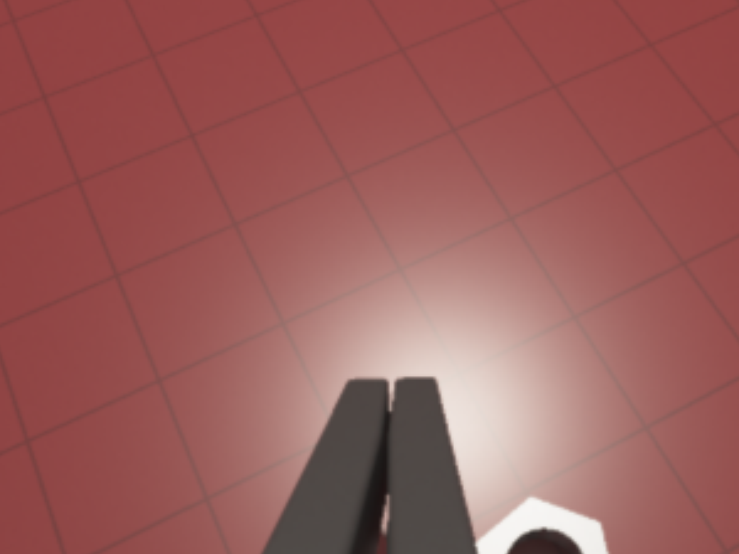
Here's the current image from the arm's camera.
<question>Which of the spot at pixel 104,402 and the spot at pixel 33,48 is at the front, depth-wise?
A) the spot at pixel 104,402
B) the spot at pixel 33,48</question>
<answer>A) the spot at pixel 104,402</answer>
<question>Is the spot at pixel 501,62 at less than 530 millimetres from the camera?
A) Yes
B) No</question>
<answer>A) Yes</answer>
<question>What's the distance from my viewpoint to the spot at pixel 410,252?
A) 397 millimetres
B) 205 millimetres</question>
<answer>B) 205 millimetres</answer>
